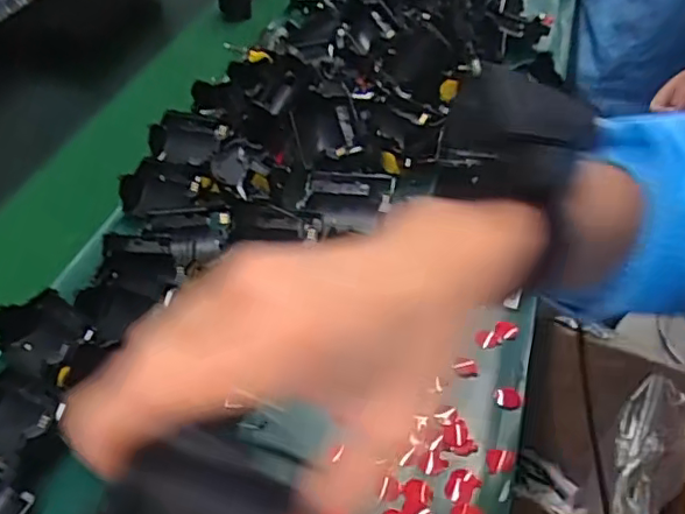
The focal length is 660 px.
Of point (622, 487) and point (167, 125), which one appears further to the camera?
point (622, 487)

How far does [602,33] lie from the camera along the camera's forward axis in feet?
3.578

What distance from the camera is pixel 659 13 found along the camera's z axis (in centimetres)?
102.7

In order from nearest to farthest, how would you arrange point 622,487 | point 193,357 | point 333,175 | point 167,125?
point 193,357
point 333,175
point 167,125
point 622,487

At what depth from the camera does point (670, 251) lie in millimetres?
328

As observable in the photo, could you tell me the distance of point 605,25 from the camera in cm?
109.3

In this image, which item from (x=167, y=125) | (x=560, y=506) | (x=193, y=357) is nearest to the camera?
(x=193, y=357)

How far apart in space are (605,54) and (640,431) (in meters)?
0.589

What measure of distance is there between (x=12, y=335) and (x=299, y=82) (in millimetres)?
342

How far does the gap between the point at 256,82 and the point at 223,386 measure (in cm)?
52.7

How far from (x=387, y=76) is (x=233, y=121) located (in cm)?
17.7

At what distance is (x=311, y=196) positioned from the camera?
1.780 feet

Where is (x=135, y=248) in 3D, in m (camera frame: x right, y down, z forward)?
(-0.157, -0.006, 0.491)

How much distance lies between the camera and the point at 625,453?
0.844 metres

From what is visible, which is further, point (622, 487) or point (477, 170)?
point (622, 487)

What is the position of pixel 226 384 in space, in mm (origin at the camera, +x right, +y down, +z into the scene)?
(-35, 39, 195)

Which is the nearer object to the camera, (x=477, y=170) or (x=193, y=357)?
(x=193, y=357)

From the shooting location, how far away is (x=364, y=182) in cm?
54.7

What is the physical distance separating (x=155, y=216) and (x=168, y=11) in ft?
2.020

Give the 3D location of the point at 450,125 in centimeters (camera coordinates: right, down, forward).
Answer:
(9.1, -11.2, 57.8)

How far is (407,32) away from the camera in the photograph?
710 mm

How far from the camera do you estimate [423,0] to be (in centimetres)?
80.5

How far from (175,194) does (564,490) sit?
34.04 inches
